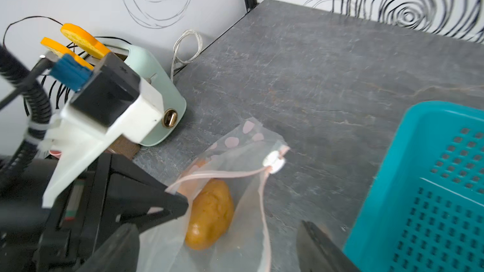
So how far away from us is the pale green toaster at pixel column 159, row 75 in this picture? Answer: 0.402 m
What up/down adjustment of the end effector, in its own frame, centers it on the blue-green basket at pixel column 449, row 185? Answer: Down by 0.111 m
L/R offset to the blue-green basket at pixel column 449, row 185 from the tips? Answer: Right by 0.288 m
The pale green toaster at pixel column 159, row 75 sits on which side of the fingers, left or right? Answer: Left
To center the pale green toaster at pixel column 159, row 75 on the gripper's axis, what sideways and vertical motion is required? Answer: Left by 0.112 m, then down by 0.038 m
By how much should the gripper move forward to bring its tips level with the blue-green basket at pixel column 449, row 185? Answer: 0.141 m
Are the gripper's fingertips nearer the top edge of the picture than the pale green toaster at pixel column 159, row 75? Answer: No
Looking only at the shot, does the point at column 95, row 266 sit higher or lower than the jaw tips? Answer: Lower
